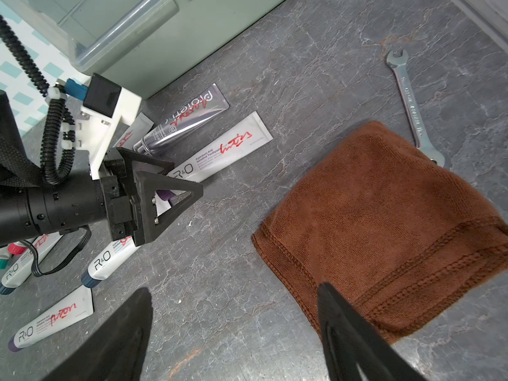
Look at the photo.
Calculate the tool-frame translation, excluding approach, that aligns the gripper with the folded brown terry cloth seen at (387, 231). 14.3 centimetres to the right; 3.6 centimetres down.
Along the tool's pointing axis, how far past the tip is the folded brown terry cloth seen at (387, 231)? 9.9 centimetres.
